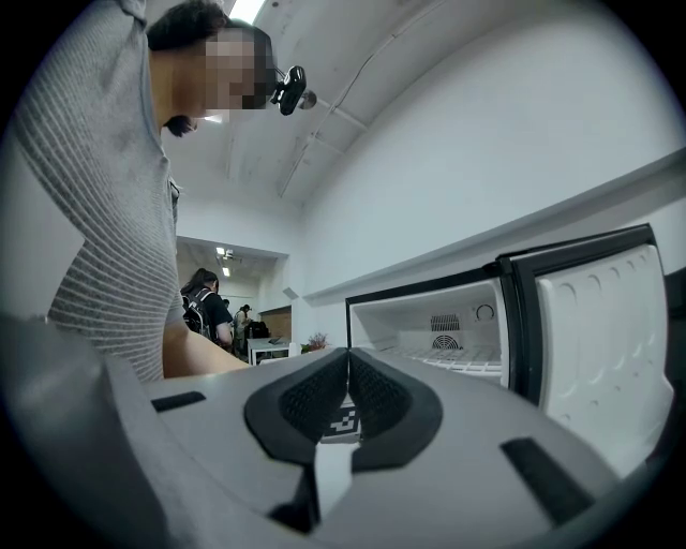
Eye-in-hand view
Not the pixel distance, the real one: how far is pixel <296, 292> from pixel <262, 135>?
7.0 feet.

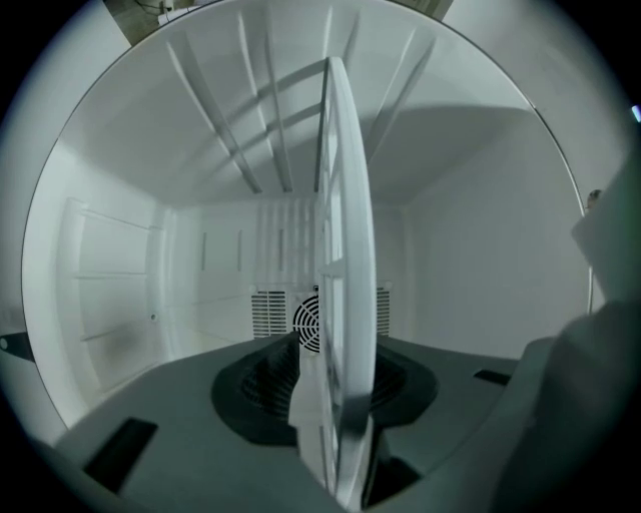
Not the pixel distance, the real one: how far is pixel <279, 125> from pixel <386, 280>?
0.7 feet.

